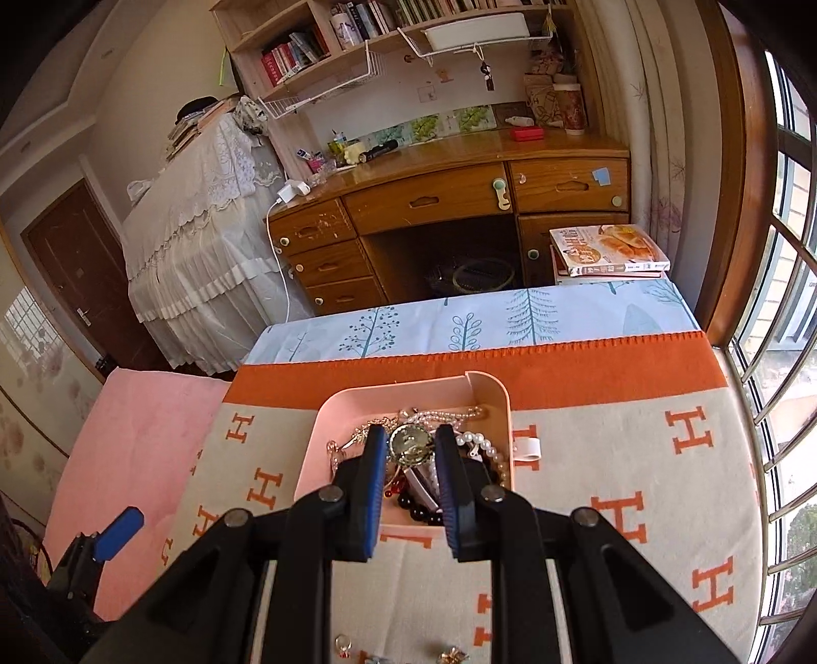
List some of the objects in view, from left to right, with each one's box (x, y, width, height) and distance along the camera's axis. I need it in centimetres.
- wooden desk: [270, 130, 360, 184]; 101.2 cm
- pink plastic tray: [294, 371, 220, 166]; 31.3 cm
- pearl bracelet: [455, 431, 55, 57]; 22.0 cm
- red box: [510, 127, 34, 15]; 68.3 cm
- book: [549, 244, 115, 41]; 58.0 cm
- book: [550, 224, 120, 53]; 53.1 cm

